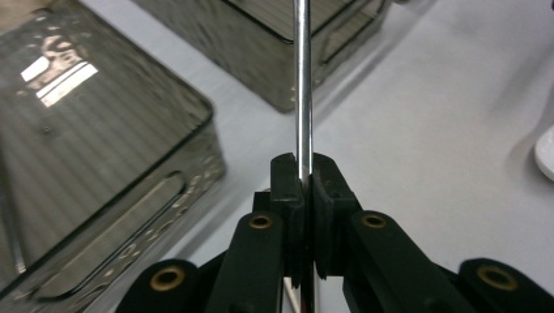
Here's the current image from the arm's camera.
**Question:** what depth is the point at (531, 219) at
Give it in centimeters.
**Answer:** The depth is 20.1 centimeters.

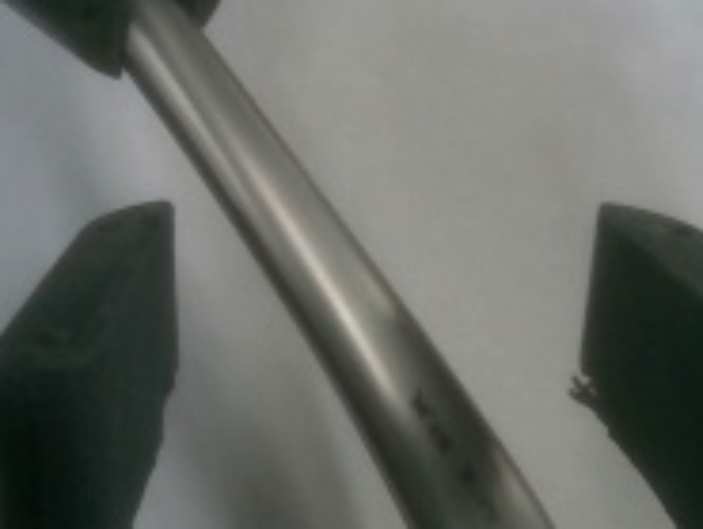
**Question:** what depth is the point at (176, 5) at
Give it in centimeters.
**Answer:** The depth is 10.4 centimeters.

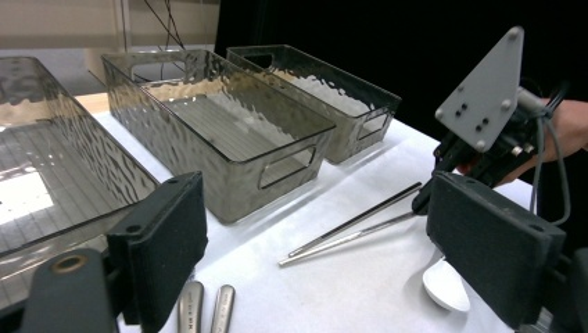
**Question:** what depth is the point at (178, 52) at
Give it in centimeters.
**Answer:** The depth is 43.2 centimeters.

